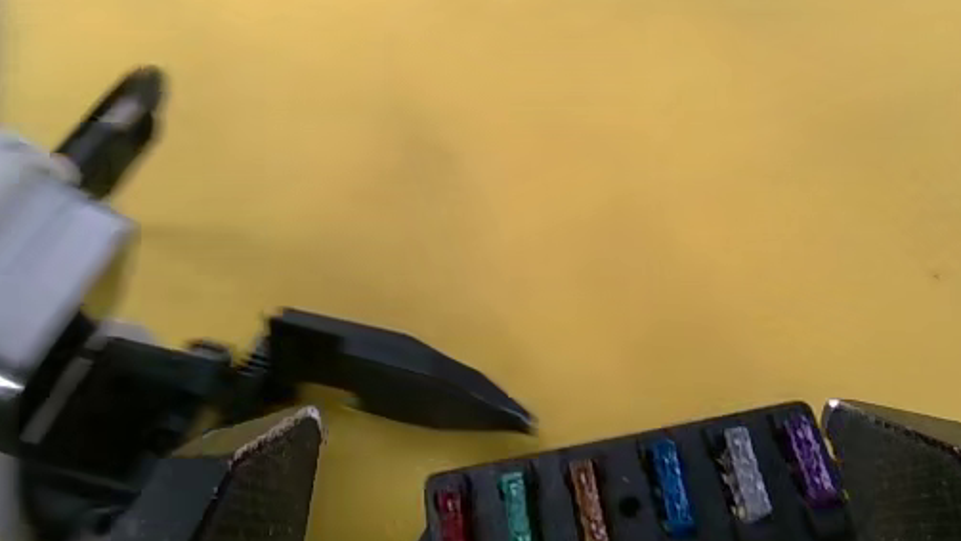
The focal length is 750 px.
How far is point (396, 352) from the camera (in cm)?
19.9
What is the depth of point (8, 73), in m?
0.34
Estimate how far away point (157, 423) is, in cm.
17.3
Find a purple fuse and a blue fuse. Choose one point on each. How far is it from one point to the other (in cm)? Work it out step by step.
Purple fuse: at (820, 490), depth ≈ 15.5 cm
Blue fuse: at (663, 452), depth ≈ 16.7 cm
Offset in the image plane ≈ 3.1 cm
Depth offset = 16.7 - 15.5 = 1.2 cm
Straight-line distance = √(offset in the image plane² + depth offset²) = √(3.1² + 1.2²) = 3.3 cm
